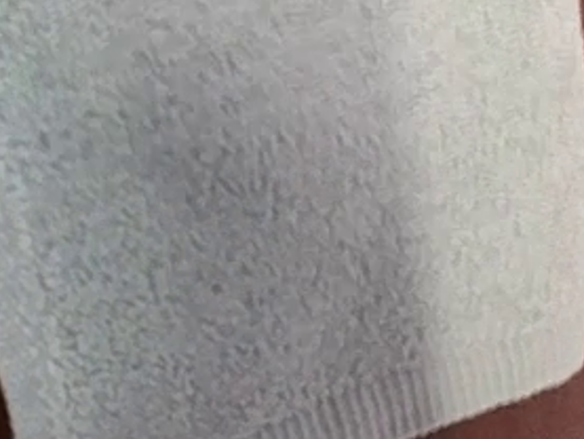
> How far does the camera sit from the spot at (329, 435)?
I'd estimate 5.6 in.
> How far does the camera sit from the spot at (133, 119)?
I'd estimate 4.1 in.
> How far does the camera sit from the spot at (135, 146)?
I'd estimate 4.2 in.
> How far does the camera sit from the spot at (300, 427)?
I'd estimate 5.4 in.
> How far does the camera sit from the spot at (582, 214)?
I'd estimate 7.1 in.
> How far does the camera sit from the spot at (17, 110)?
I'd estimate 3.7 in.
